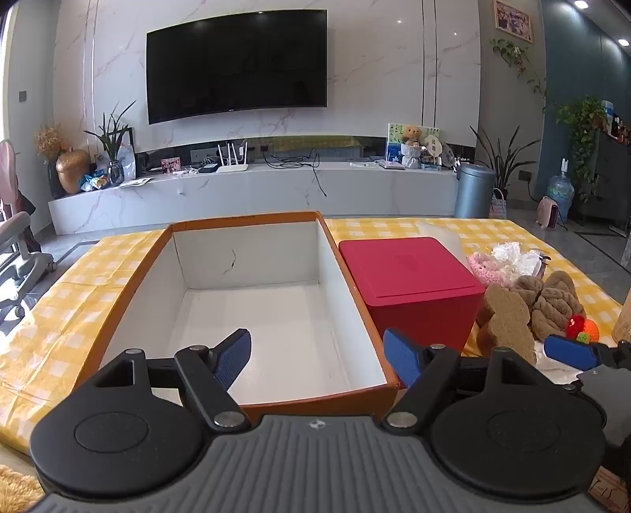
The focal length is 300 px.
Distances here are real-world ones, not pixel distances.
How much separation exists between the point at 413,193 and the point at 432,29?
47.25 inches

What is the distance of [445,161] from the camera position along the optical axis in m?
1.802

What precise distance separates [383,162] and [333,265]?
1.684 m

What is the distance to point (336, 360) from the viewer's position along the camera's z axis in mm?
305

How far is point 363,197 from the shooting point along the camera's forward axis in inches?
68.80

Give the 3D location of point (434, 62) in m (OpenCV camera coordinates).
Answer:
(0.800, -1.349, 1.529)

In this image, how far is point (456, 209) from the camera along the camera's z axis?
1.733 m

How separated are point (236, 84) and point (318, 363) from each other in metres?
1.738

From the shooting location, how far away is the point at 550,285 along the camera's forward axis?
31.9cm

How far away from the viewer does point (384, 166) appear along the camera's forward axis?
1729 millimetres

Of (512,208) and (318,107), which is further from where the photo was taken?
(512,208)

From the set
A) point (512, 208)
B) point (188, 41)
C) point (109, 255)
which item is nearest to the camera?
point (109, 255)

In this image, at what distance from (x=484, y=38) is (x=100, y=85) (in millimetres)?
2811

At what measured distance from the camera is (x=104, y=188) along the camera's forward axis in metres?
1.591

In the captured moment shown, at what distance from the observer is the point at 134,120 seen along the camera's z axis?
1581 millimetres

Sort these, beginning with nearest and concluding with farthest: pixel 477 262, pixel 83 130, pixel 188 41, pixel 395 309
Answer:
pixel 395 309
pixel 477 262
pixel 188 41
pixel 83 130

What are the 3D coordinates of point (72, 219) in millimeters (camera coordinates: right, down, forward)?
(-1826, -325, 1624)

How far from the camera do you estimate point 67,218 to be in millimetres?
1614

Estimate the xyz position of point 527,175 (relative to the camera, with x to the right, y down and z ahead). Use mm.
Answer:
(1808, -744, 1955)

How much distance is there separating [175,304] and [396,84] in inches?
74.31

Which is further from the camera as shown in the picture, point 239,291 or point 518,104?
point 518,104

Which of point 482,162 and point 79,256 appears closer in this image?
point 79,256

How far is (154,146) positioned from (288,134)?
3.120 feet
